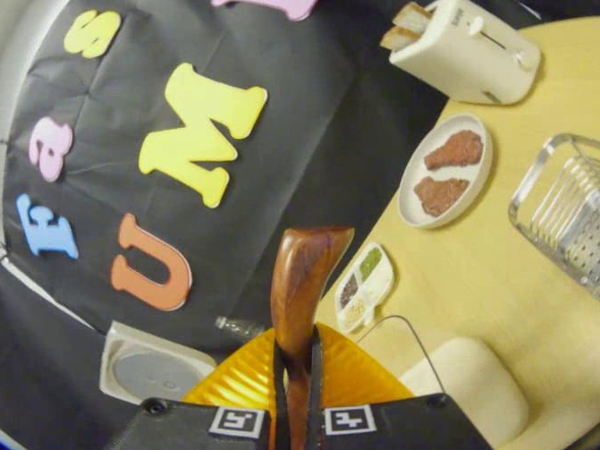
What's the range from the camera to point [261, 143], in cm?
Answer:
64.8 cm
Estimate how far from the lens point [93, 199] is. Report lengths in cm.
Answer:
72.4 cm
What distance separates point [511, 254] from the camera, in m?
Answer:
0.235 m
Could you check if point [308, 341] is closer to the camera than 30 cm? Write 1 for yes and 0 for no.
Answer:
1
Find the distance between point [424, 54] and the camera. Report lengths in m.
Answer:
0.273 m
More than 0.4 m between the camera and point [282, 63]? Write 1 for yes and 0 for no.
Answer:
1
